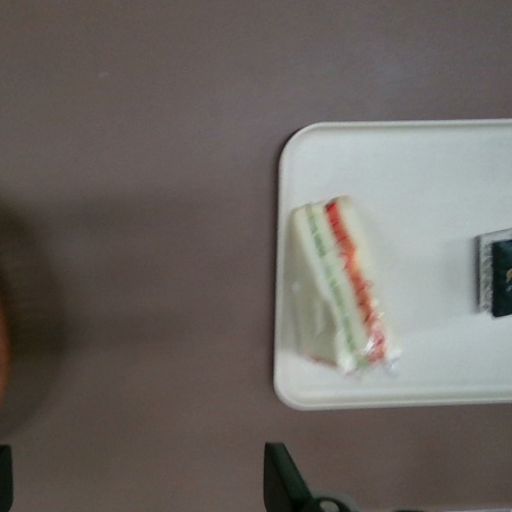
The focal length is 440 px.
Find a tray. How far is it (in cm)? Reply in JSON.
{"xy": [432, 186], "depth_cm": 38.4}
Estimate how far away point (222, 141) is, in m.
0.370
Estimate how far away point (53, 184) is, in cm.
37.6
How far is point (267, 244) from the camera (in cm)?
39.6
